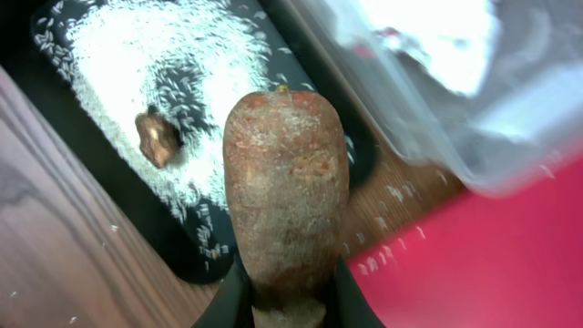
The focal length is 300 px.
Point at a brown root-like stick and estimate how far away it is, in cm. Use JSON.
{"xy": [284, 182], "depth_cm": 6.5}
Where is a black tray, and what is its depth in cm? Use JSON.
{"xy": [137, 219], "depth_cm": 23.1}
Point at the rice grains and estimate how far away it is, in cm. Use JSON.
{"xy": [119, 55], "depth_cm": 23.8}
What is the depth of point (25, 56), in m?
0.230
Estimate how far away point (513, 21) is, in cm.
24.0
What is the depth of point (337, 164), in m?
0.068
